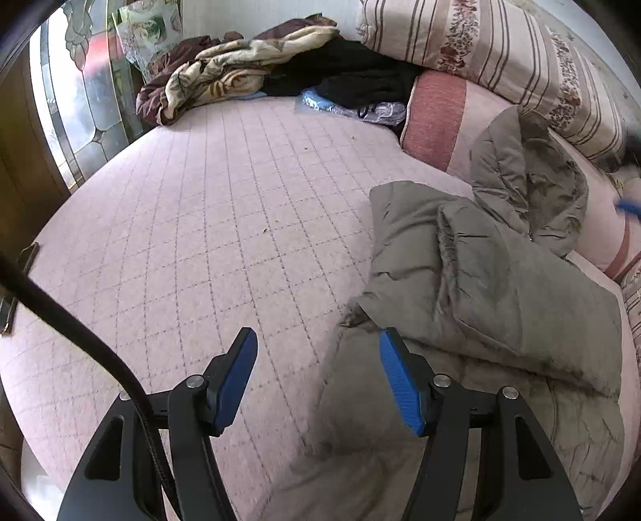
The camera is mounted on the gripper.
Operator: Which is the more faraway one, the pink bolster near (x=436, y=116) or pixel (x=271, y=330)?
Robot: the pink bolster near (x=436, y=116)
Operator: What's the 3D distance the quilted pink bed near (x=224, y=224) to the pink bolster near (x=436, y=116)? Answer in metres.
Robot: 0.453 meters
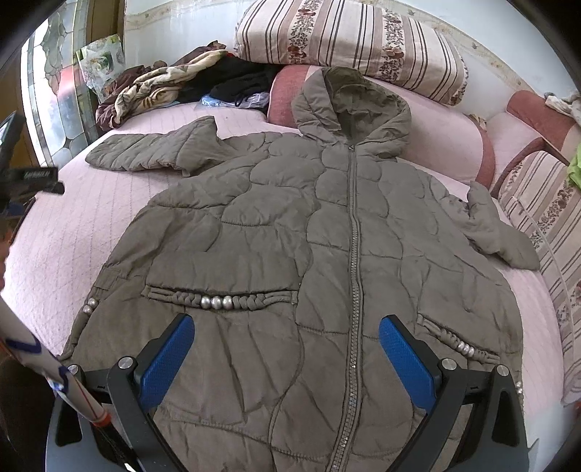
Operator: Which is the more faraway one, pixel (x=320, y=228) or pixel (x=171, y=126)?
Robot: pixel (x=171, y=126)
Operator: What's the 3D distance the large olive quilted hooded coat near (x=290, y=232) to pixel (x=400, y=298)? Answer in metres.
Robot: 0.134 meters
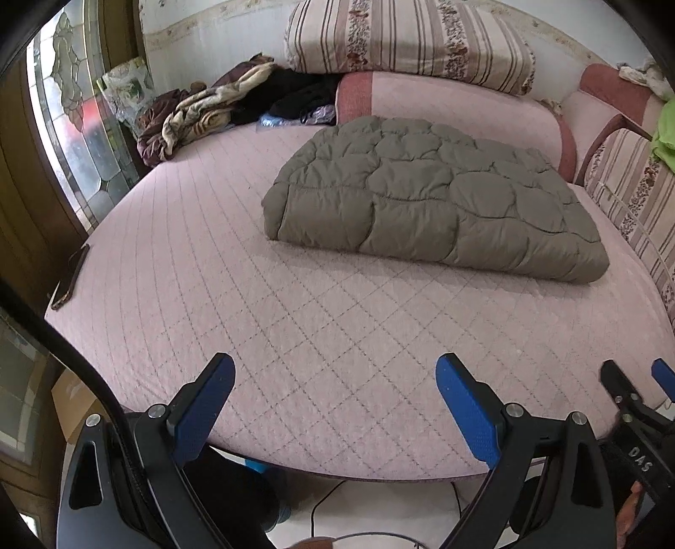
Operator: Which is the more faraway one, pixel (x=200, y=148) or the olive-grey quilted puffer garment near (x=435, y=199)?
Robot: pixel (x=200, y=148)
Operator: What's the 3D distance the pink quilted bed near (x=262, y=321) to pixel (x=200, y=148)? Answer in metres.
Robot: 0.661 meters
